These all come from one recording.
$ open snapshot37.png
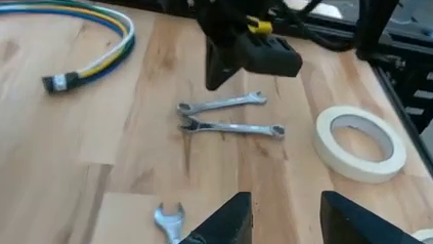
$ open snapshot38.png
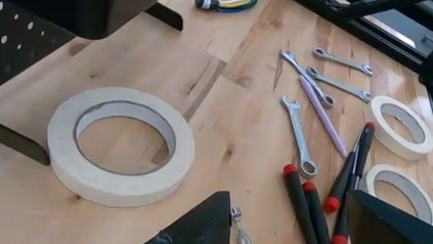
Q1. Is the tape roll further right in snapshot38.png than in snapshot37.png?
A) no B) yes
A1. A) no

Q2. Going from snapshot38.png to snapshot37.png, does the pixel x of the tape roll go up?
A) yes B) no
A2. A) yes

